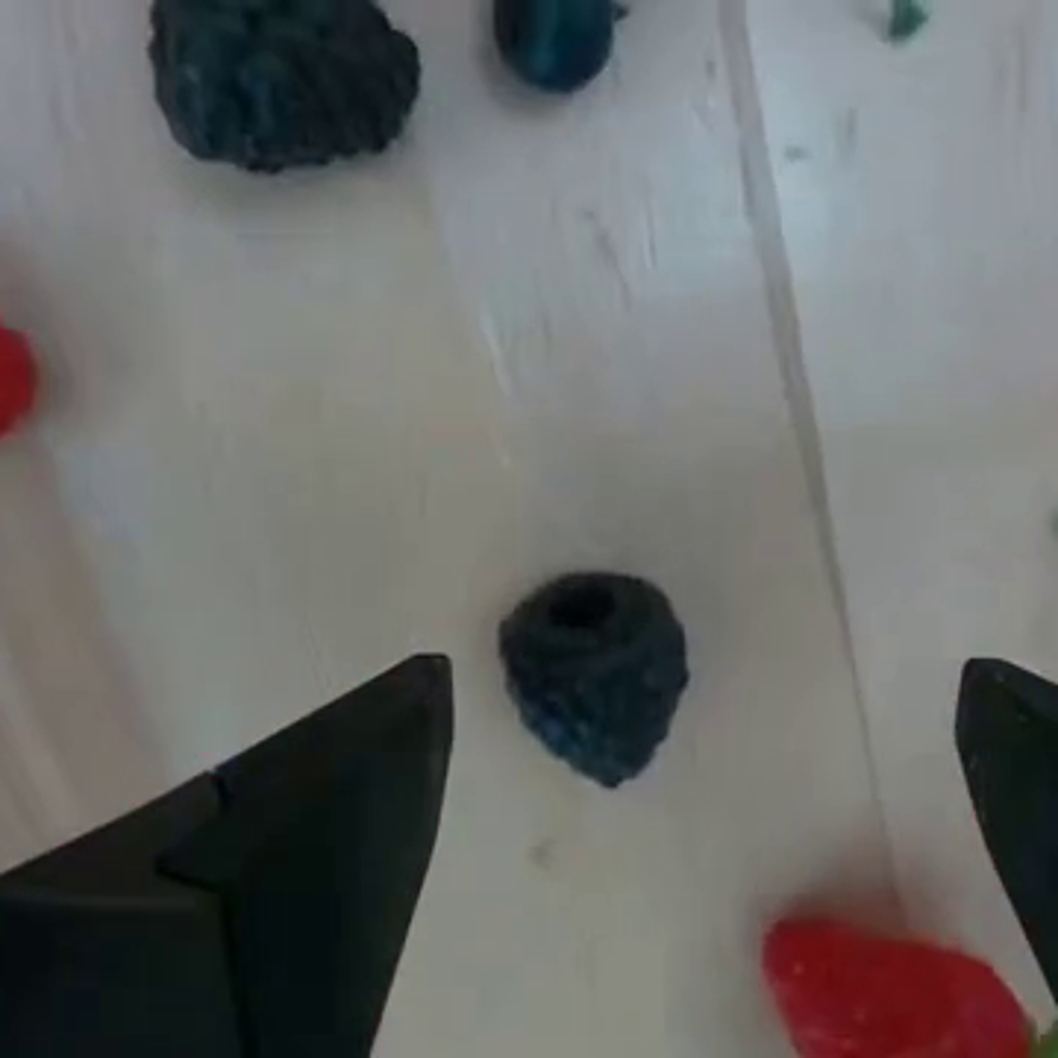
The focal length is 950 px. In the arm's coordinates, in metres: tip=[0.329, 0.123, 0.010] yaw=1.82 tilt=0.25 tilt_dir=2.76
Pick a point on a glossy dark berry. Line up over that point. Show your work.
Glossy dark berry: at (595, 648)
Where the gripper would land: (697, 670)
Error right in the image ≈ -0.013 m
Error up in the image ≈ 0.004 m
Image right, in the arm's axes = (cos(yaw), sin(yaw)) = (cos(1.82), sin(1.82)) = (-0.247, 0.969)
Image up, in the arm's axes = (-sin(yaw), cos(yaw)) = (-0.969, -0.247)
Move = error right × image right + error up × image up = -0.013 × (-0.247, 0.969) + 0.004 × (-0.969, -0.247) = (-0.001, -0.014) m
Goal = tip + move = (0.329, 0.123) + (-0.001, -0.014) = (0.328, 0.109) m
Length of the move = √((-0.001)² + (-0.014)²) = 0.014 m
Lined up before the move (within 0.02 m)? 0.014 < 0.02, so yes
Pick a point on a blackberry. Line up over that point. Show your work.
Blackberry: at (286, 74)
Where the gripper would land: (697, 670)
Error right in the image ≈ -0.045 m
Error up in the image ≈ 0.065 m
Image right, in the arm's axes = (cos(yaw), sin(yaw)) = (cos(1.82), sin(1.82)) = (-0.247, 0.969)
Image up, in the arm's axes = (-sin(yaw), cos(yaw)) = (-0.969, -0.247)
Move = error right × image right + error up × image up = -0.045 × (-0.247, 0.969) + 0.065 × (-0.969, -0.247) = (-0.052, -0.060) m
Goal = tip + move = (0.329, 0.123) + (-0.052, -0.060) = (0.277, 0.063) m
Length of the move = √((-0.052)² + (-0.060)²) = 0.079 m
Lined up before the move (within 0.02 m)? 0.079 ≥ 0.02, so no
